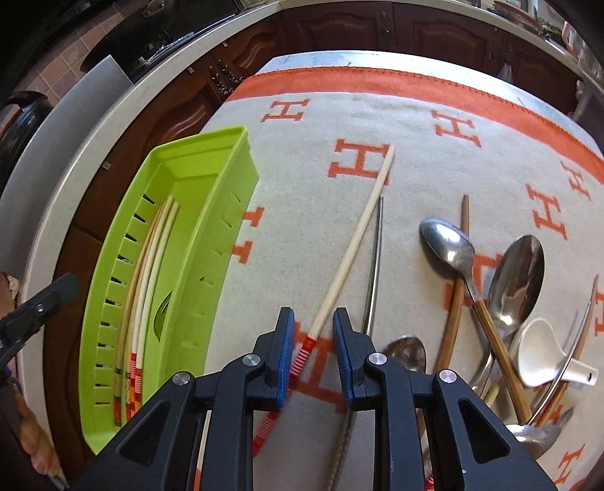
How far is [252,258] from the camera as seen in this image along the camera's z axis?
0.15m

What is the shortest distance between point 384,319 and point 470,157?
0.15m

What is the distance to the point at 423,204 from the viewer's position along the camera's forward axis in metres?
0.14

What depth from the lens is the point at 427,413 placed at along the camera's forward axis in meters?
0.06

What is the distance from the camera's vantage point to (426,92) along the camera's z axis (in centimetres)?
18.7

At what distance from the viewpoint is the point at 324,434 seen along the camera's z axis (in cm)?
10.6

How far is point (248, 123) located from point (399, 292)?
0.23 meters

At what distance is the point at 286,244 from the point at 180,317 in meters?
0.08

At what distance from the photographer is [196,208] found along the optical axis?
0.594 feet

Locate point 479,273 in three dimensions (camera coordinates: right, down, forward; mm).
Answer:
(106, 9, 119)

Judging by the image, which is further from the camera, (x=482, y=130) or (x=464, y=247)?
(x=482, y=130)

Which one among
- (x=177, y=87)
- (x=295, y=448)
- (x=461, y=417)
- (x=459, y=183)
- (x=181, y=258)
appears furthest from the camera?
(x=177, y=87)

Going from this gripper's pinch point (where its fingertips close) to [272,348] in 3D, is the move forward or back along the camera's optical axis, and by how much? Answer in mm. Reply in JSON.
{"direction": "back", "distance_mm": 42}

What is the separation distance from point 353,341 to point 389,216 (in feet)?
0.29

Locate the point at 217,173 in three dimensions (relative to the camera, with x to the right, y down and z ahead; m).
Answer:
(-0.088, -0.079, 0.189)

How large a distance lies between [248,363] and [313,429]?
73 mm

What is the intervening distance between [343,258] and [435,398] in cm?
9.7

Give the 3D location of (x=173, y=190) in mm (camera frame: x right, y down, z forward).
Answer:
(-144, -72, 200)

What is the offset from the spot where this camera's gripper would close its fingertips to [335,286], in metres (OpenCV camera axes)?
(0.013, -0.021, 0.007)

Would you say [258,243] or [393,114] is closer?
[258,243]

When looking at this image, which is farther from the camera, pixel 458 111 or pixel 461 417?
pixel 458 111

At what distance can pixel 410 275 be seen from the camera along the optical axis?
5.09 inches

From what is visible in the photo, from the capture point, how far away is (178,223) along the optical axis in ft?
0.59

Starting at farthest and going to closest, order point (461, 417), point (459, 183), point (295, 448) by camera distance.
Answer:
point (459, 183) > point (295, 448) > point (461, 417)

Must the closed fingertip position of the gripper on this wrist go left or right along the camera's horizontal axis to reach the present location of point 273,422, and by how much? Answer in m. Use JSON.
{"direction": "left", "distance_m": 0.025}

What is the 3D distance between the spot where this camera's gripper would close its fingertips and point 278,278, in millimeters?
37

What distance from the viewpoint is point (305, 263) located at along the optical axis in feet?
0.48
